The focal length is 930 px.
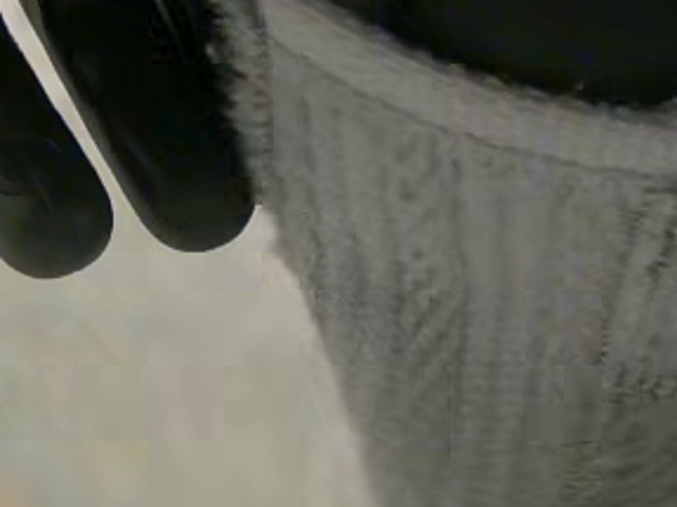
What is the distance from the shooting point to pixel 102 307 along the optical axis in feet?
1.706

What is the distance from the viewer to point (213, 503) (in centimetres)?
48.6

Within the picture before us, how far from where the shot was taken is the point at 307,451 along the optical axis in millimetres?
493

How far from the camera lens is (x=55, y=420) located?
50.1 cm

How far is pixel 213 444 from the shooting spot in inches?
19.50
